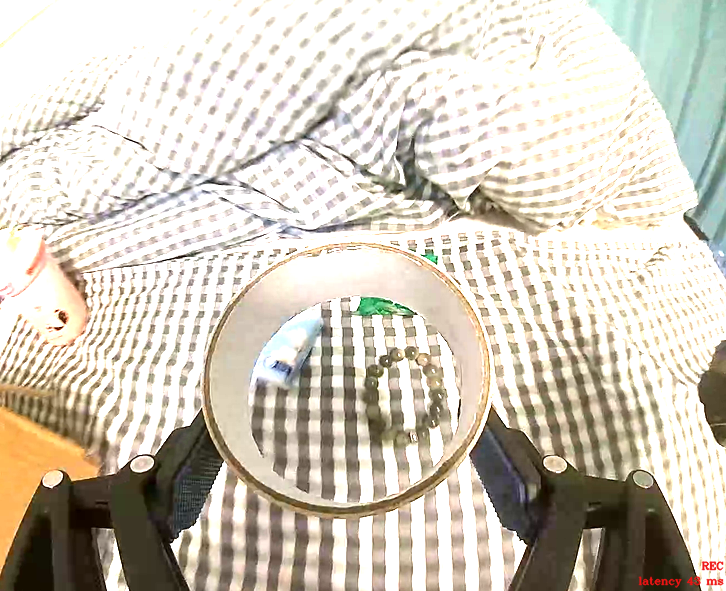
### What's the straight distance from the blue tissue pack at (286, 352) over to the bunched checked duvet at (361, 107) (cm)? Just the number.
23.5

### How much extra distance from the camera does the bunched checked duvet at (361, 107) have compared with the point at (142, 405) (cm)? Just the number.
3.9

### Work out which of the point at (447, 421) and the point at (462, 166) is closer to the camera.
point at (447, 421)

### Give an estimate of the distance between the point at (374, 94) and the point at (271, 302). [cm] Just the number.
25.5

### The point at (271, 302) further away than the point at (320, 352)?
Nope

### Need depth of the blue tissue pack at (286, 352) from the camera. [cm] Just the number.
27.1

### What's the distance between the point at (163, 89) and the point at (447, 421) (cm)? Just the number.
37.8

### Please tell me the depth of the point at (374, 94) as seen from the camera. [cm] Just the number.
28.1

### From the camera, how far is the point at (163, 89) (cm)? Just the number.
23.2

